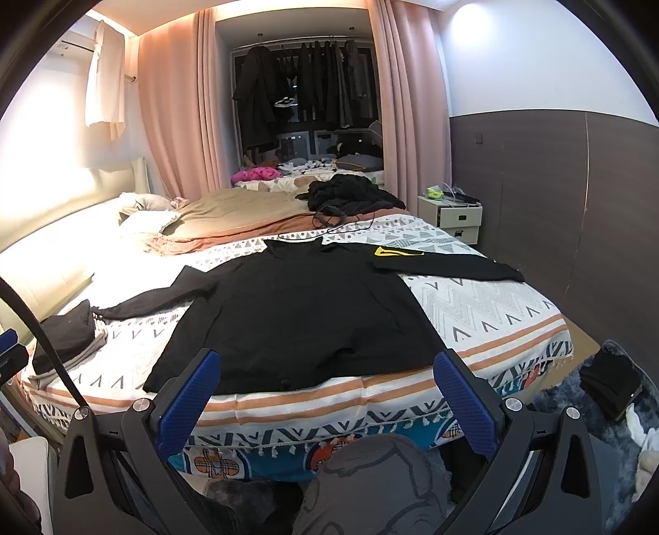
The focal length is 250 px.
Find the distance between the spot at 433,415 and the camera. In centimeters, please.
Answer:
The depth is 41.0 cm.
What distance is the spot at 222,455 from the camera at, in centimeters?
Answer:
Looks like 42.7 cm.
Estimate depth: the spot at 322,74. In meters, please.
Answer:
1.880 m from the camera.
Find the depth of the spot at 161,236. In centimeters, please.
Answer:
That's 122.2 cm.
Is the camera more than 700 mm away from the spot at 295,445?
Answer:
nope
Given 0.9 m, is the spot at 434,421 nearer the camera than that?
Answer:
yep
